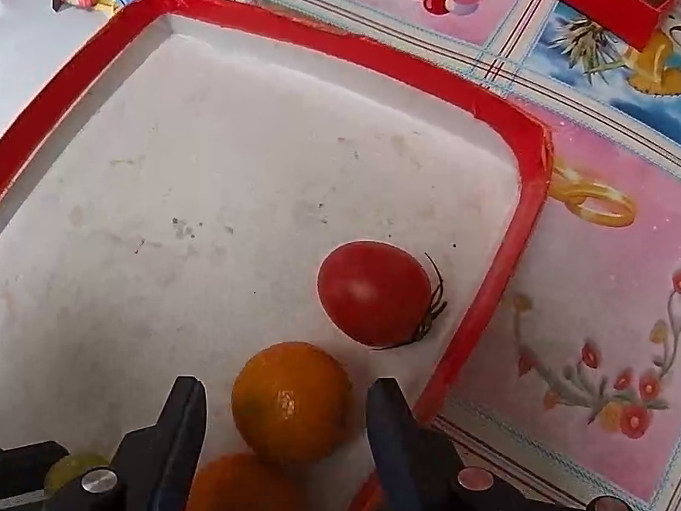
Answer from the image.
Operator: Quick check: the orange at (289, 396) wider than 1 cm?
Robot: Yes.
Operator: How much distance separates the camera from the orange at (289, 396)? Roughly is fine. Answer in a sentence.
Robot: Its depth is about 12 cm.
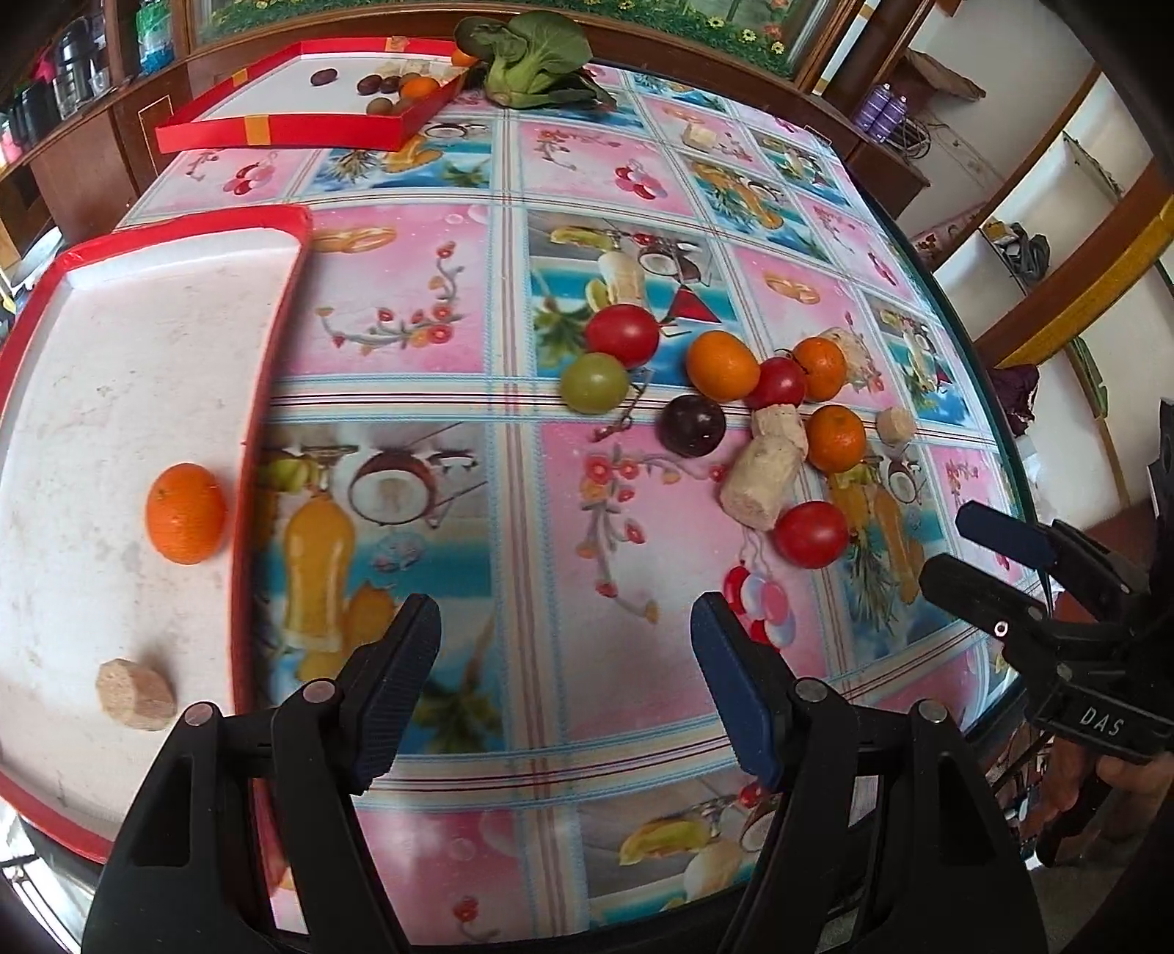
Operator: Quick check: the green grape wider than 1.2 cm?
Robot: Yes.
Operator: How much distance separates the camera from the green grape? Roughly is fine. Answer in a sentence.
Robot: Its depth is about 18 cm.
